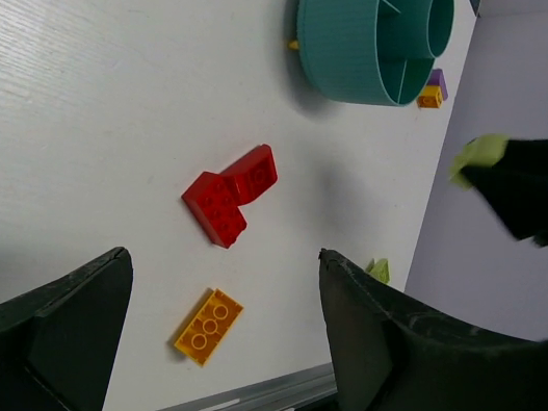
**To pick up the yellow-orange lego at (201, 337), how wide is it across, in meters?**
approx. 0.032 meters

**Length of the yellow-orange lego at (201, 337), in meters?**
approx. 0.063 meters

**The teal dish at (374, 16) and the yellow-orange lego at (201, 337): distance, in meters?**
approx. 0.304 meters

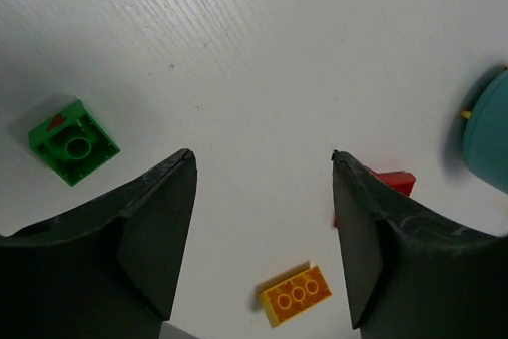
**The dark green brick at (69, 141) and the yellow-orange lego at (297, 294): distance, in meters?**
approx. 0.263 meters

